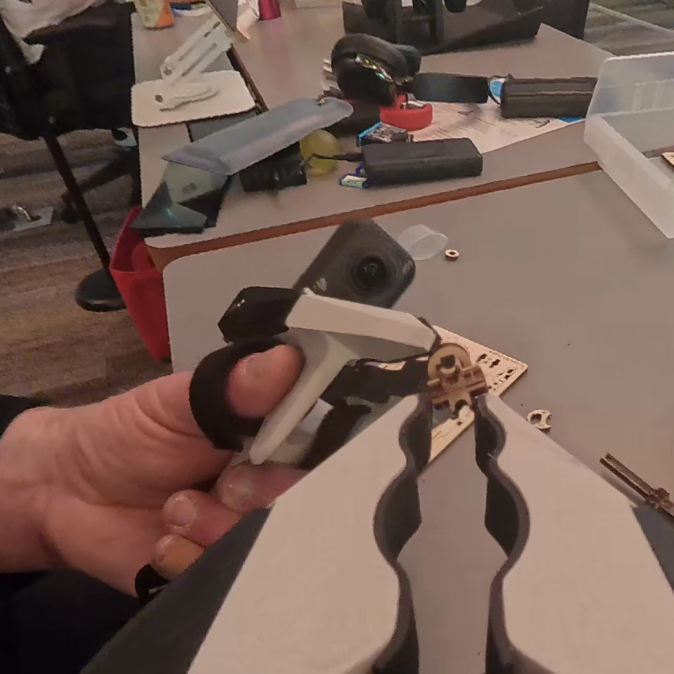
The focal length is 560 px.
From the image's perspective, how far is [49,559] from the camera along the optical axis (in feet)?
0.815

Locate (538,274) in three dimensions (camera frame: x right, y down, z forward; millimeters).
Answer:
(180, -53, 495)

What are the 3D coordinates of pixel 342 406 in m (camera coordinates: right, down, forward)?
(0.004, 0.030, 0.236)

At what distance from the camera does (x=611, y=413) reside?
346 mm

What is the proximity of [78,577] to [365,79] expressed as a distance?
2.178 feet

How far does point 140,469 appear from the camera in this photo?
0.751 feet

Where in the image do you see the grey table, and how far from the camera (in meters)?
[618,305], 0.440 meters

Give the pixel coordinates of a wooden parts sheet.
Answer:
[498,369]

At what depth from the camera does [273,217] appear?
2.124 ft

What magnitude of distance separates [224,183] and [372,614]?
0.693 meters

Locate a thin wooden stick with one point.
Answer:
(669, 508)

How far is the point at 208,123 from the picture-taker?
92.4 centimetres

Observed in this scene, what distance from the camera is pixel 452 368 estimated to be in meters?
0.151

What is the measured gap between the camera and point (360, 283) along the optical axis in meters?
0.305

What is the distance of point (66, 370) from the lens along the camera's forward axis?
1709mm
